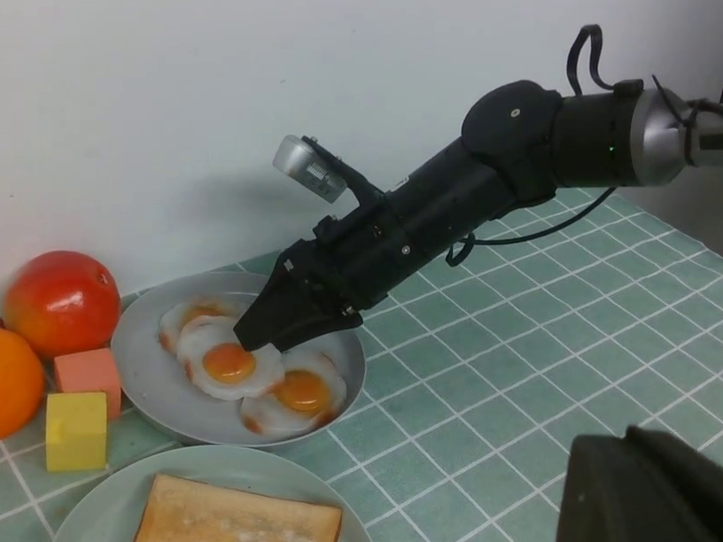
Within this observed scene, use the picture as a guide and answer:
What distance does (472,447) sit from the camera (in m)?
0.593

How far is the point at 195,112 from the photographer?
58.1 centimetres

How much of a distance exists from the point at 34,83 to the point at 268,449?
28.1 cm

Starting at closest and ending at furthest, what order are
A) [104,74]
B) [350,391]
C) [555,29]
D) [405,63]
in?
1. [104,74]
2. [350,391]
3. [405,63]
4. [555,29]

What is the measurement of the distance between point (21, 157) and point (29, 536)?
237mm

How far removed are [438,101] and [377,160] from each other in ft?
0.262

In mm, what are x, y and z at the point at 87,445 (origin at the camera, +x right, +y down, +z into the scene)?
(-169, 108, 483)

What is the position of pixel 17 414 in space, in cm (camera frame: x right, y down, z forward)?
(-21.6, 9.0, 49.1)

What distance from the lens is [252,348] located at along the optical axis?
1.815ft

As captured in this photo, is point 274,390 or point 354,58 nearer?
point 274,390

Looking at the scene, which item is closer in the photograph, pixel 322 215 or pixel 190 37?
pixel 190 37

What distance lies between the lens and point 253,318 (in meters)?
0.551

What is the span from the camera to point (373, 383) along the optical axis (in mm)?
630

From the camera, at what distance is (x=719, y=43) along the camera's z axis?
1.071 meters

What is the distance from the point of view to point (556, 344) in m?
0.720

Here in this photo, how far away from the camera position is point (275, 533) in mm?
444

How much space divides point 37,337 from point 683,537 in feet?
1.631

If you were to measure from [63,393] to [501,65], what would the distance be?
1.694 ft

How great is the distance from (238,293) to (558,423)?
0.275 metres

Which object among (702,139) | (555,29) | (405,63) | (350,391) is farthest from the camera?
(555,29)

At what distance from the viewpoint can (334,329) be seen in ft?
1.789

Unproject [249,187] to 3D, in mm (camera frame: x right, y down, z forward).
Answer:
(-93, -69, 658)

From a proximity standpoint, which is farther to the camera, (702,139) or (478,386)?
(478,386)
